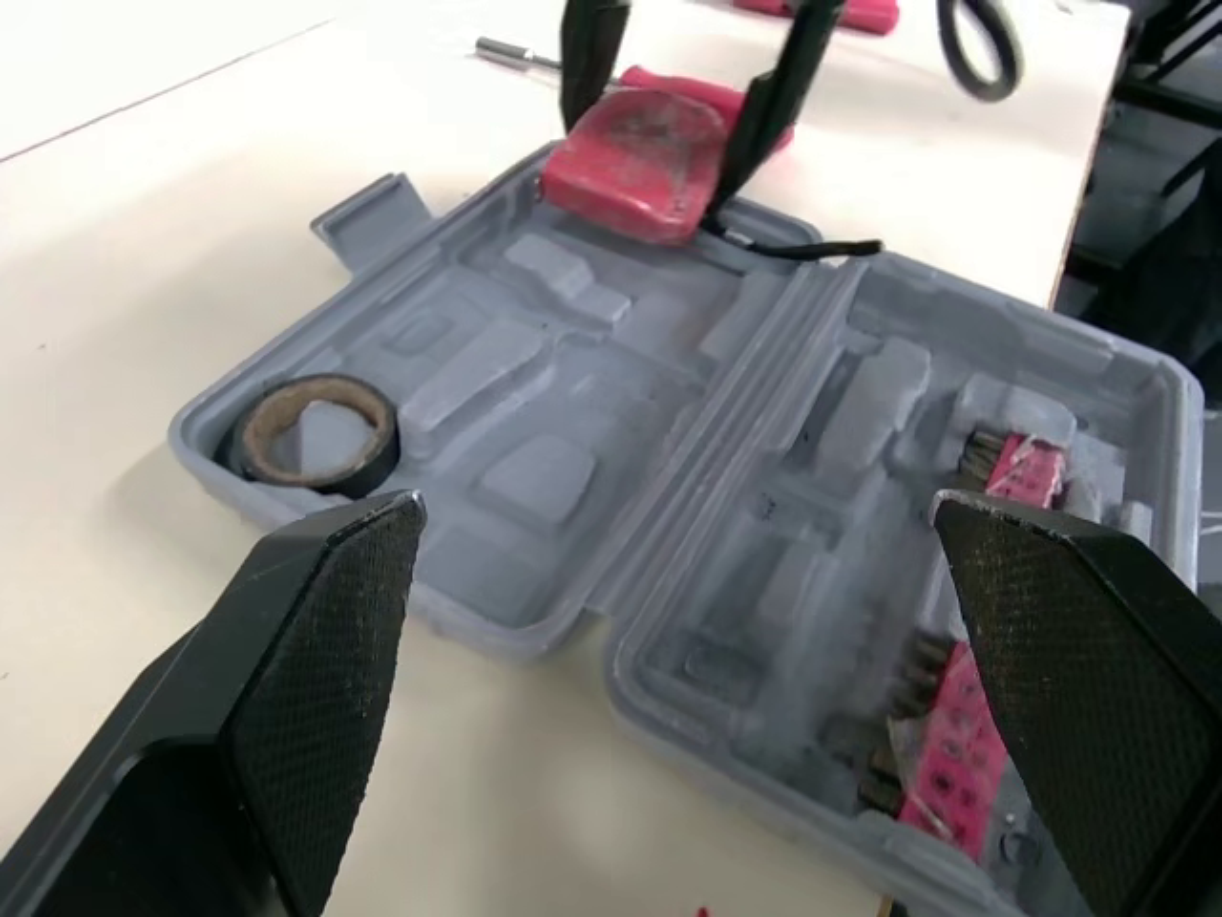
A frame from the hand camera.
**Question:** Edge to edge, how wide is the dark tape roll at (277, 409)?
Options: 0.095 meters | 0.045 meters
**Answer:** 0.045 meters

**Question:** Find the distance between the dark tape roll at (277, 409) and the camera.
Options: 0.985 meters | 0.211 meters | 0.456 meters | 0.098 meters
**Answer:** 0.211 meters

